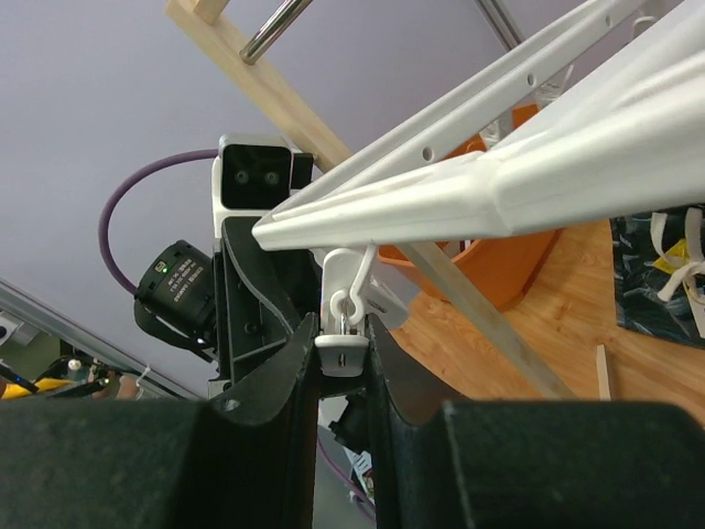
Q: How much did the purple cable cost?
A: I can't tell the cable's price from this photo.
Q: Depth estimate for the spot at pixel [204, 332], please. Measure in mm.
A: 291mm.
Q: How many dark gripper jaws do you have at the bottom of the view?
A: There are two dark gripper jaws.
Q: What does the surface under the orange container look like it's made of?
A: Light brown wood
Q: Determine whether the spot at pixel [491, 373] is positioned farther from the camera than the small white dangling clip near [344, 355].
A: Yes.
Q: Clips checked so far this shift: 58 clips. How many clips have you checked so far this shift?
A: 58 clips
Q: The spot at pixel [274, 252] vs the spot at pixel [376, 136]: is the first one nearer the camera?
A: Yes.
